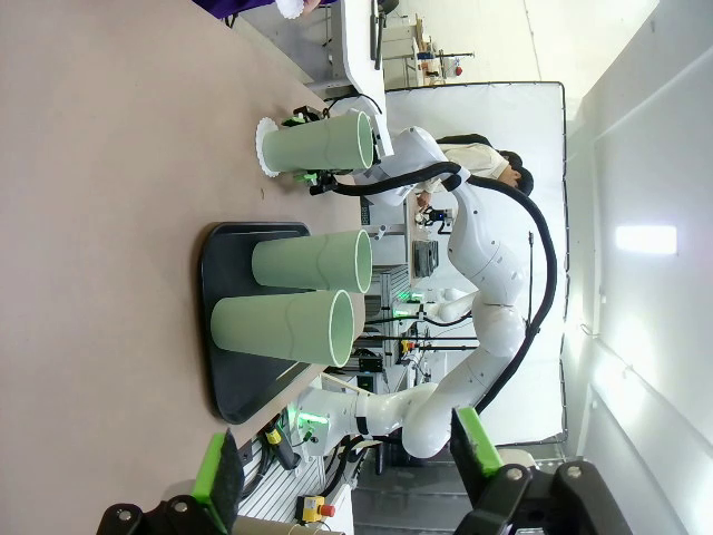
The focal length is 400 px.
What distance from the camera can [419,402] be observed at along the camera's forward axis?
924 millimetres

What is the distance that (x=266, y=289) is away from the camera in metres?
0.610

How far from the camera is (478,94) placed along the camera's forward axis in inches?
124.80

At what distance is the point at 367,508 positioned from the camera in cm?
343.1

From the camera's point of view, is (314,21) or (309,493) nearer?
(309,493)

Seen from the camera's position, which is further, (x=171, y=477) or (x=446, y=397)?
(x=446, y=397)

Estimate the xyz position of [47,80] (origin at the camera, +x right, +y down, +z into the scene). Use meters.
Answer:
(-0.237, -0.154, 0.227)

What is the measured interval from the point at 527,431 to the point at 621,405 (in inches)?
41.85

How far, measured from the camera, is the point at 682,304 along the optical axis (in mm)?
2413

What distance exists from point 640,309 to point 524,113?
82.79 inches

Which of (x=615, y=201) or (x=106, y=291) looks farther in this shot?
(x=615, y=201)

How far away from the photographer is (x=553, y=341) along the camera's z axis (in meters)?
3.719

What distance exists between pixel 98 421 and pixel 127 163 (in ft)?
0.781

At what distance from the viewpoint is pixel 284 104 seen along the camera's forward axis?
69.1 cm

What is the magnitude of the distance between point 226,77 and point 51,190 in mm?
326

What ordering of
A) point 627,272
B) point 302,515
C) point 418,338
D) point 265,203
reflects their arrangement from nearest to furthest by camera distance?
1. point 265,203
2. point 302,515
3. point 418,338
4. point 627,272

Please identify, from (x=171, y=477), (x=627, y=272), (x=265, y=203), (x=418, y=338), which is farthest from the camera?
(x=627, y=272)

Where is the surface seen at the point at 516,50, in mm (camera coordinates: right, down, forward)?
(1768, -2393, 3570)

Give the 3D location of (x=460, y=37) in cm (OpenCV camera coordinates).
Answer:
(118.8, -255.5, 368.9)

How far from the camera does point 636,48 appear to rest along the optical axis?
2585mm

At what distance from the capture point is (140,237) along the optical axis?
357 mm

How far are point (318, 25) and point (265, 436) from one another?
3.021 meters

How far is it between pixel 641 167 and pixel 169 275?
393.7cm
